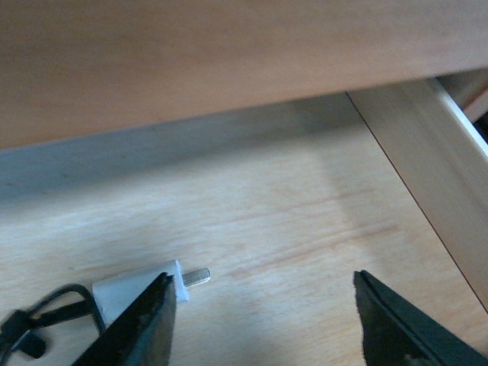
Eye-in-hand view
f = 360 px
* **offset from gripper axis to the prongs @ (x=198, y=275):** left 2.8 centimeters, down 9.3 centimeters
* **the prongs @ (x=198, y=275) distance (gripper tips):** 15.2 centimeters
